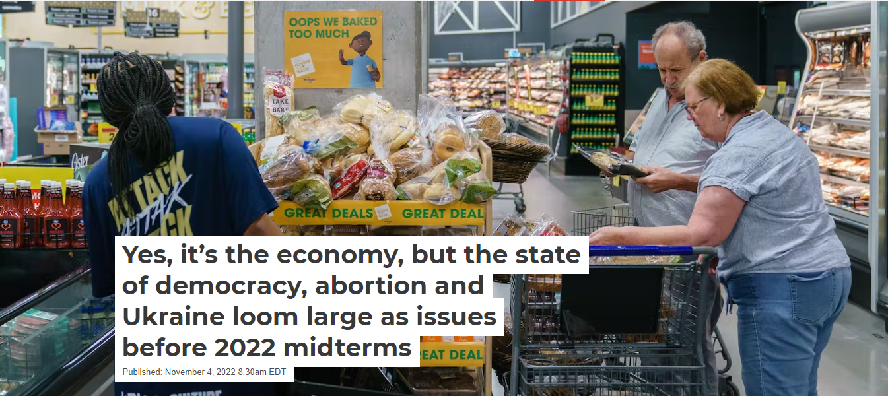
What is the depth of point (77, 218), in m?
3.055
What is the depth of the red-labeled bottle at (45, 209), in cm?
305.7
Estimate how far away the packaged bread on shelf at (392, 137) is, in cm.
241.0
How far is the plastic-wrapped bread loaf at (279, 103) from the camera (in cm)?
277.3
